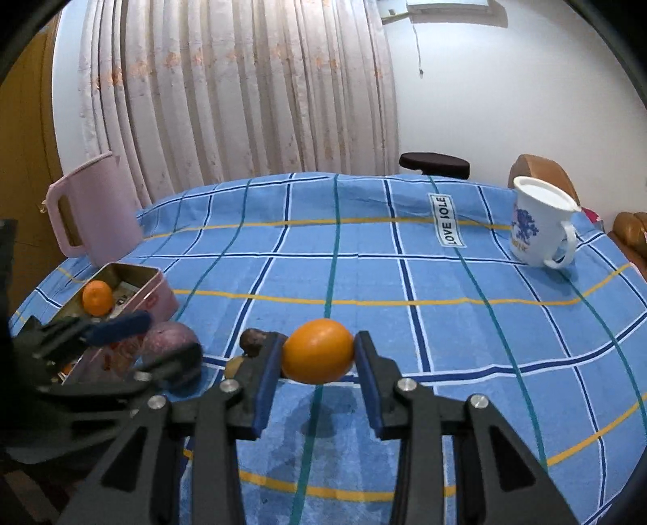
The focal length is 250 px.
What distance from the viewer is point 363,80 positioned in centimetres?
155.1

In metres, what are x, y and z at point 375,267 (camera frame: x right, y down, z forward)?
(0.064, -0.010, 0.260)

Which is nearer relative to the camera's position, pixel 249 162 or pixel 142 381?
pixel 142 381

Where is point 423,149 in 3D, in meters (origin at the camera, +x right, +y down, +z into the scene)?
(1.086, -1.279, 2.085)

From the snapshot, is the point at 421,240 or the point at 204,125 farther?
the point at 204,125

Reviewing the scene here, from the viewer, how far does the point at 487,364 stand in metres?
0.14

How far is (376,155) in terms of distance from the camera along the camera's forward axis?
201.0cm

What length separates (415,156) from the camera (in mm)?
1795

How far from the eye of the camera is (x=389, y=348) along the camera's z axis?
0.17 metres

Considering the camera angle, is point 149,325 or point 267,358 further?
point 149,325

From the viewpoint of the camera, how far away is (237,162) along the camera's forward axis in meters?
1.18

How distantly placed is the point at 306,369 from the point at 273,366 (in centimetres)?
2.1

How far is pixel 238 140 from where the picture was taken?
111.5 centimetres

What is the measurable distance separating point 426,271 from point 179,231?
1.362 ft

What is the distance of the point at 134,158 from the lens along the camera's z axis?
74.3 centimetres

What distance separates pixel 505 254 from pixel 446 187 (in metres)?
0.13

